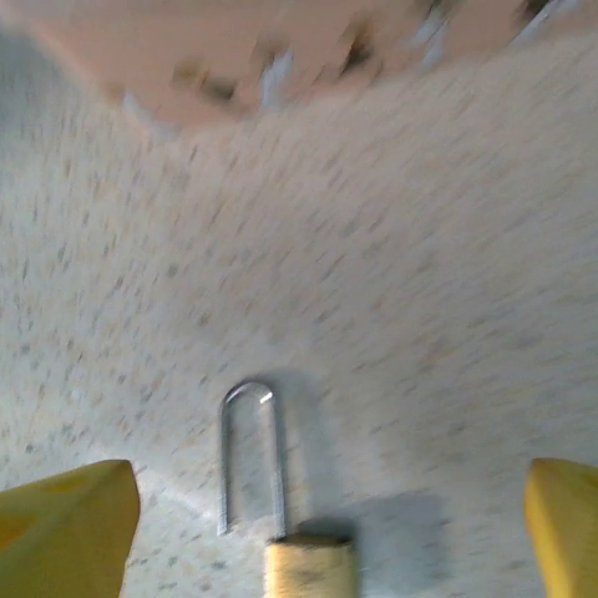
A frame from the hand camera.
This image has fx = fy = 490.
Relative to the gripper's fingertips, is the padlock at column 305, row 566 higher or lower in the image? lower
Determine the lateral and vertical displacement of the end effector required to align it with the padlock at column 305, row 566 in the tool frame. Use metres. 0.007 left / 0.074 down
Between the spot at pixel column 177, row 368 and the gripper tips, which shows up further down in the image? the gripper tips
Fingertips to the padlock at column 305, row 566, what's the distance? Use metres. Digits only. 0.083
